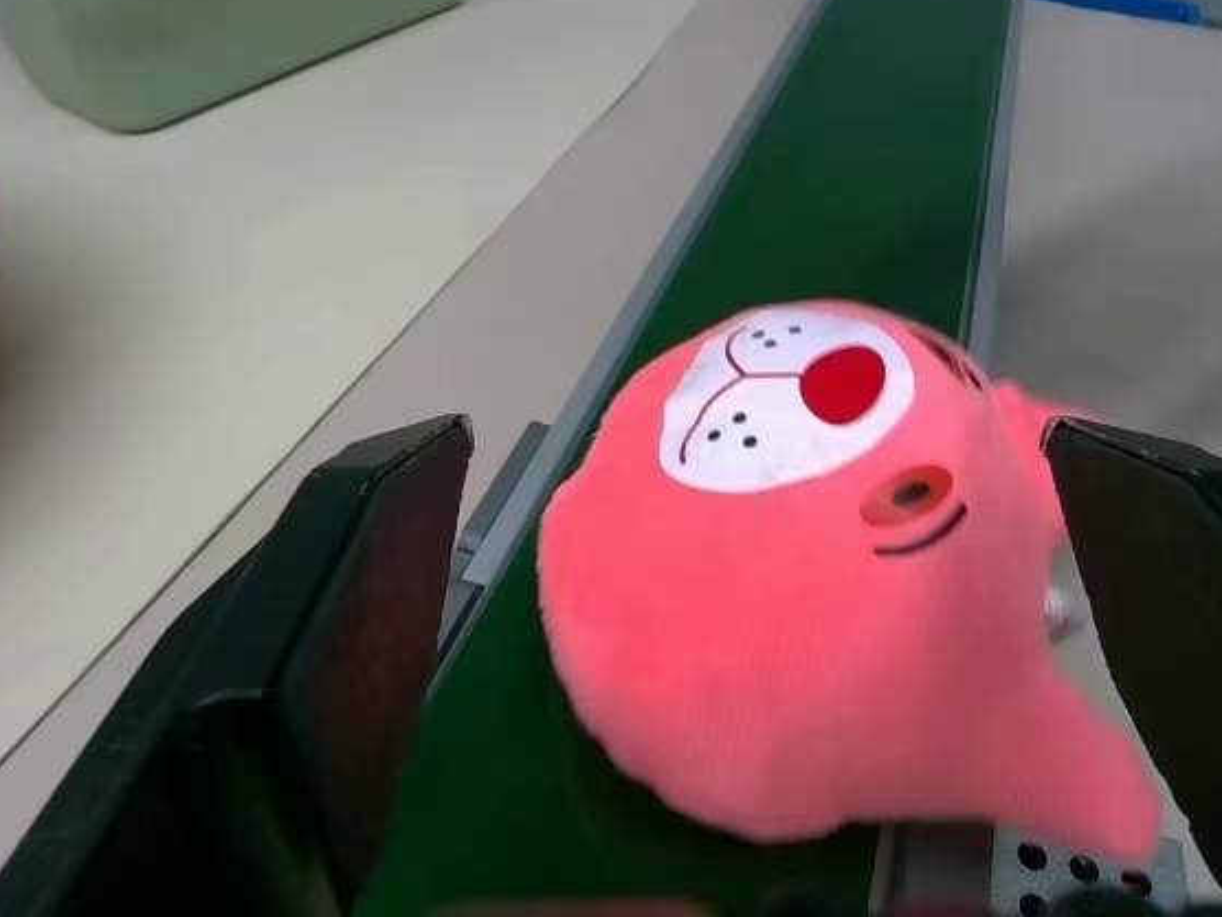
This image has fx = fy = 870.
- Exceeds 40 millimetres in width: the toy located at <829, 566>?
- Yes
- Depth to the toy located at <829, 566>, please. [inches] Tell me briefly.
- From the lens, the toy located at <829, 566> is about 5.1 inches away.
